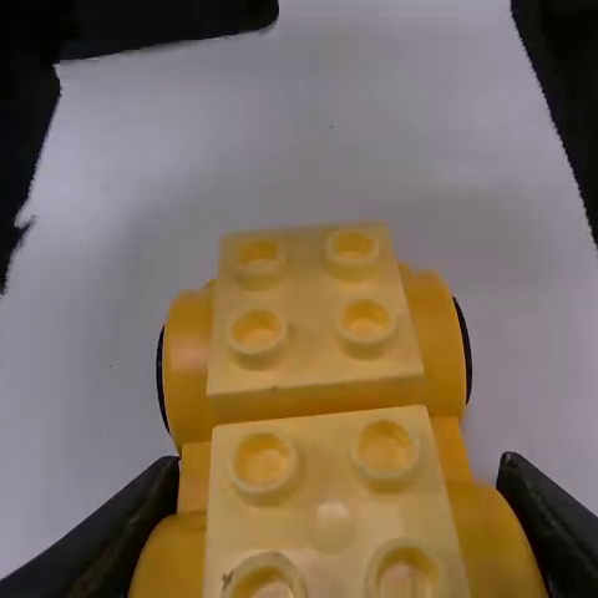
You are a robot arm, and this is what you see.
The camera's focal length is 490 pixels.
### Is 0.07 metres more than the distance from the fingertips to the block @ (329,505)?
Yep

